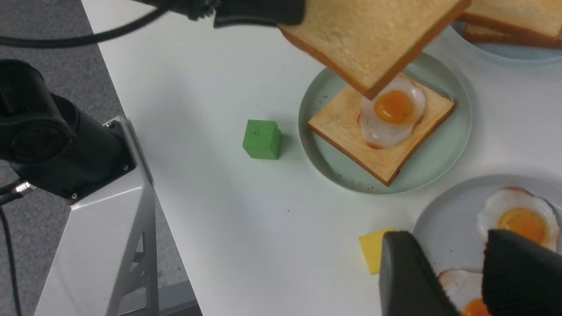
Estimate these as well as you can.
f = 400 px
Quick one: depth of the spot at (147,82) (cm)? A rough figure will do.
The depth is 56 cm.
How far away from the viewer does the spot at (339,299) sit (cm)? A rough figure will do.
The camera is 40 cm from the spot at (339,299).
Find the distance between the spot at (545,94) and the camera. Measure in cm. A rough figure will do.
Roughly 43 cm from the viewpoint.
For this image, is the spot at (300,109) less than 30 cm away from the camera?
no
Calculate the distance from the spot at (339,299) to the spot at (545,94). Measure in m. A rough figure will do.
I get 0.31 m.
